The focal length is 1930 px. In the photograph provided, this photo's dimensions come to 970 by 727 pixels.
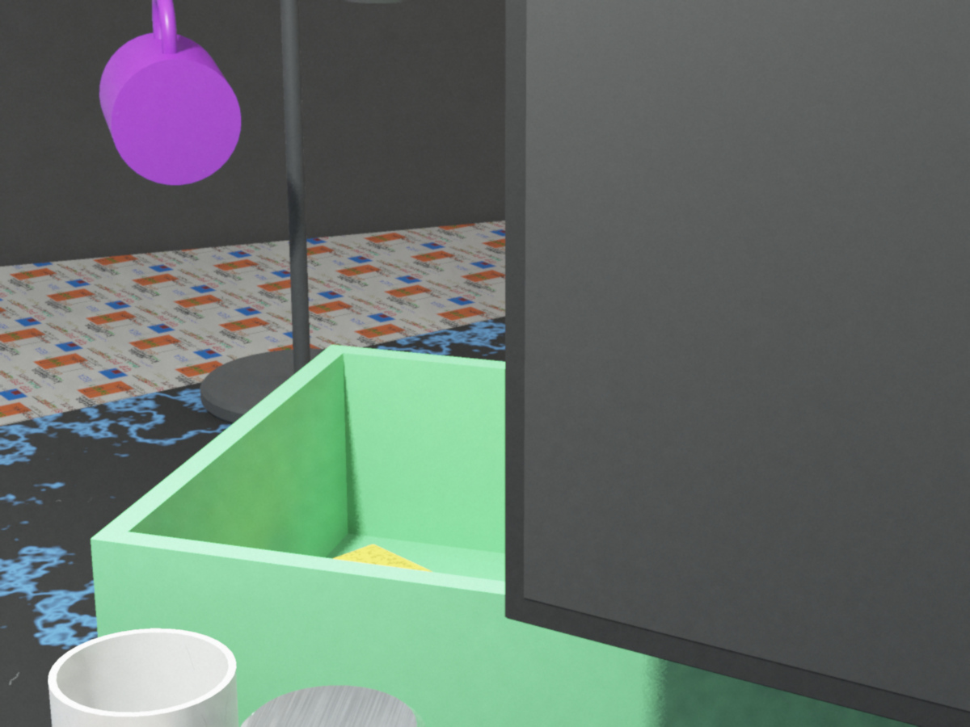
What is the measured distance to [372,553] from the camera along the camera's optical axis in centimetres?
106.8

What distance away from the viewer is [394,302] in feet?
12.213

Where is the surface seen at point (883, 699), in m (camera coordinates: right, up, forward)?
(0.144, -0.121, 0.696)

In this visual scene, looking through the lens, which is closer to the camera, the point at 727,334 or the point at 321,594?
the point at 727,334

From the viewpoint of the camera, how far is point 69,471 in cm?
129.2

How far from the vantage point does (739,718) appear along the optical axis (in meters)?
0.820

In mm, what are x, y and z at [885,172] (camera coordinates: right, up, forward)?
(133, 63, 640)

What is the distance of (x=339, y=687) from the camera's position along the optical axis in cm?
77.7

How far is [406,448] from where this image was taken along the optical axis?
3.792 feet

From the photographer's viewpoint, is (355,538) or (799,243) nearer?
(799,243)

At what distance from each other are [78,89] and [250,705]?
317.9 centimetres

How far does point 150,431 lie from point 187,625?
48.6cm

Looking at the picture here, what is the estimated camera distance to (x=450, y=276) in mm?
3891

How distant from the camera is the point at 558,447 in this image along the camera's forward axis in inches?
29.05

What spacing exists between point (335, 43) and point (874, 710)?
3.482 m

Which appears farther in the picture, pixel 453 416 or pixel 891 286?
pixel 453 416

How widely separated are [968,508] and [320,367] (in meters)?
0.536
